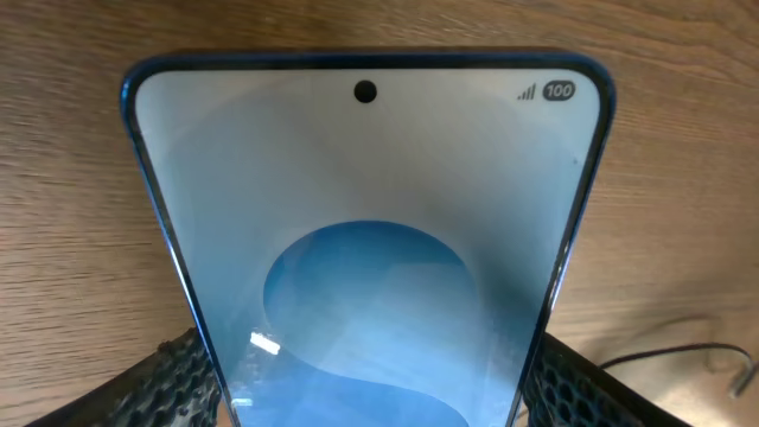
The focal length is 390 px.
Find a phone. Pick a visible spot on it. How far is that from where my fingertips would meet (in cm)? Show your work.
Where the fingertips would meet: pixel (376, 350), depth ≈ 9.5 cm
Phone: pixel (370, 178), depth ≈ 6.6 cm
Ahead = object depth - fingertip depth = 6.6 - 9.5 = -2.9 cm
Right of the fingertips ≈ -0.1 cm
Down from the fingertips ≈ -4.0 cm
Distance = √(ahead² + right² + down²) = √((-2.9)² + (-0.1)² + (-4.0)²) = 4.9 cm
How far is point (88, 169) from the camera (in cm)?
10.6
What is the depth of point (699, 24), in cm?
14.8
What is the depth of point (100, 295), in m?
0.126
